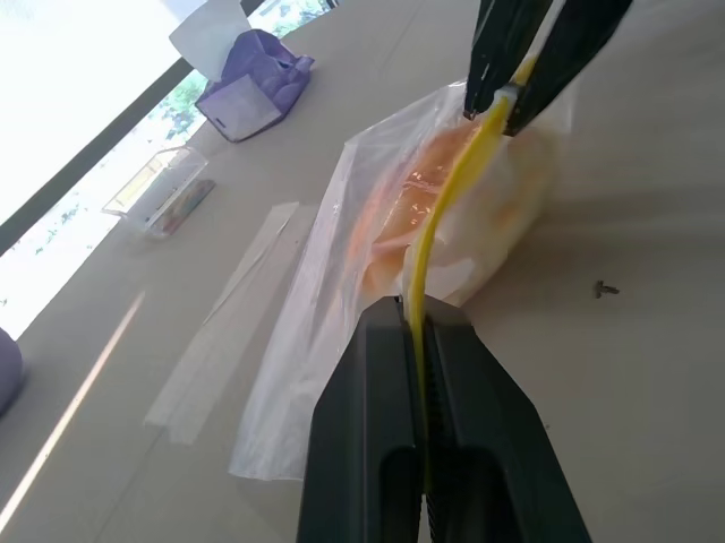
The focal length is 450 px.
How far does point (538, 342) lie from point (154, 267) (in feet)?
1.23

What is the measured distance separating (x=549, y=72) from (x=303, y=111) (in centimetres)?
38.8

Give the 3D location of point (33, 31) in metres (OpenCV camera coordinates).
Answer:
(-0.521, -0.388, 0.694)

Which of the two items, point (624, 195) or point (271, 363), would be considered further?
point (271, 363)

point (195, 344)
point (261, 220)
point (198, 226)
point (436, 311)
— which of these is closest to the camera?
point (436, 311)

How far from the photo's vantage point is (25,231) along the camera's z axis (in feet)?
2.30

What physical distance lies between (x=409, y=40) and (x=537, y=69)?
1.167ft

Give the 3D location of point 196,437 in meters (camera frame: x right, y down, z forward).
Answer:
(-0.084, 0.083, 0.225)

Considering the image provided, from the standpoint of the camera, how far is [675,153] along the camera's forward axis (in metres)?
0.17

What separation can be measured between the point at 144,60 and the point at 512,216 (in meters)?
0.87

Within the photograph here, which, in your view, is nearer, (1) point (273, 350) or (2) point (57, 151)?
(1) point (273, 350)

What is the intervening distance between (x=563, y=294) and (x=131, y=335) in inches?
12.71

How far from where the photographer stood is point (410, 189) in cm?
16.7

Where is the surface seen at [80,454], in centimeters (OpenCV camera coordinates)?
(-17.9, 11.5, 28.0)

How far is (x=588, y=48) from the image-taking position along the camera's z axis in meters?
0.12

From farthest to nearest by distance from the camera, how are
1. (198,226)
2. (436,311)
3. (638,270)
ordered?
(198,226) → (638,270) → (436,311)

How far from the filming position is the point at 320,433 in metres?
0.06

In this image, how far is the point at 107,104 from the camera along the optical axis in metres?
0.77

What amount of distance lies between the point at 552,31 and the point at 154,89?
34.13 inches

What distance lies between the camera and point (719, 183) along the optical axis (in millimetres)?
152

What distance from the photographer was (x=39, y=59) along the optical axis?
2.300ft

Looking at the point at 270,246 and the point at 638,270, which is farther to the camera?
the point at 270,246

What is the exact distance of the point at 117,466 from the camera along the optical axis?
0.25 m
